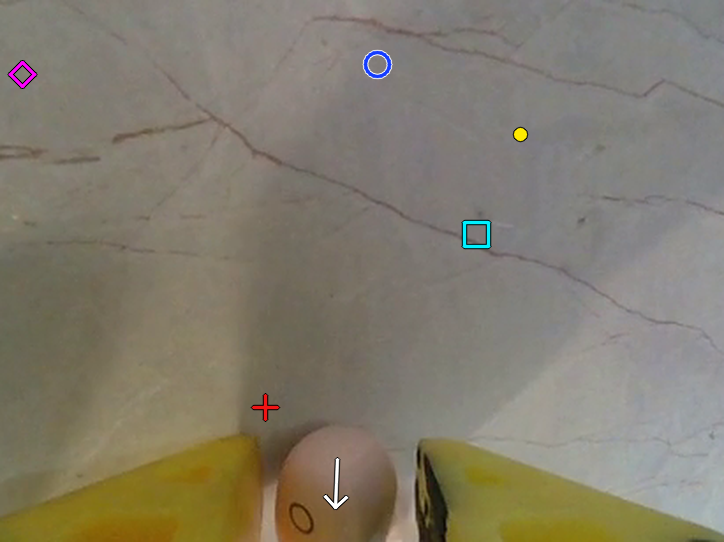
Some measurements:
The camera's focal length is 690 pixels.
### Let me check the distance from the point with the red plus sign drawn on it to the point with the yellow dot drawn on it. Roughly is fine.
2 inches

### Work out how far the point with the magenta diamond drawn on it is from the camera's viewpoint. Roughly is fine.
2 inches

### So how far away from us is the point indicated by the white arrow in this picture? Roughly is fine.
4 inches

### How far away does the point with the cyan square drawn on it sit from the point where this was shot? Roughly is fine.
4 inches

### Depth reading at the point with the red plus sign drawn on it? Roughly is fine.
4 inches

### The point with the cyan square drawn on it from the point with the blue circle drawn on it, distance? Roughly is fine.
1 inch

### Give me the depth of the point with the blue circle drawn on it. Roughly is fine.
3 inches

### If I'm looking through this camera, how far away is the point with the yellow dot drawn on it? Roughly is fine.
3 inches

